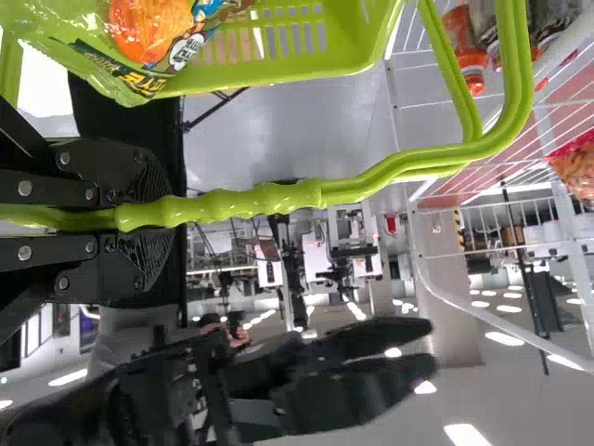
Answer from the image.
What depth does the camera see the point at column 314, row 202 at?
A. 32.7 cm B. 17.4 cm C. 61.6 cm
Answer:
B
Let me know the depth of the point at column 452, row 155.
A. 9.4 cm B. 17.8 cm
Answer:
B
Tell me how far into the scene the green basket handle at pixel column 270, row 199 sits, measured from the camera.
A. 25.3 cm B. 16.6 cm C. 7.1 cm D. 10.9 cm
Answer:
B
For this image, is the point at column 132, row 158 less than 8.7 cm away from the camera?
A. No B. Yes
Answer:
A
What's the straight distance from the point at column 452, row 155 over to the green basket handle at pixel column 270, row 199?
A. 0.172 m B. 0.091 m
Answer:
B
